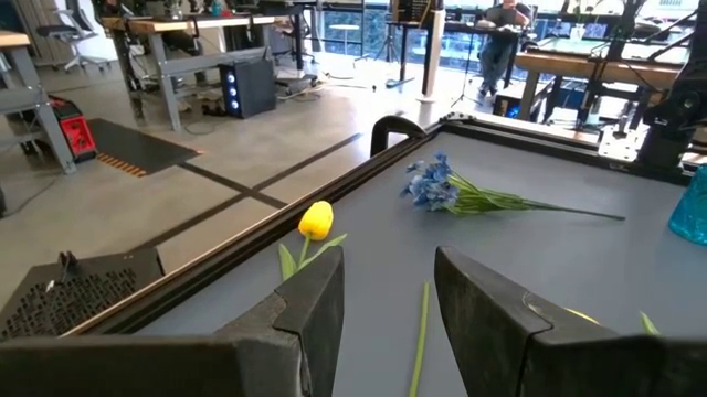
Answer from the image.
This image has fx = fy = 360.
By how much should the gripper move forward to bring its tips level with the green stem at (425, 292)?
0.19 metres
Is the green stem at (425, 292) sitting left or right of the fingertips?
Right
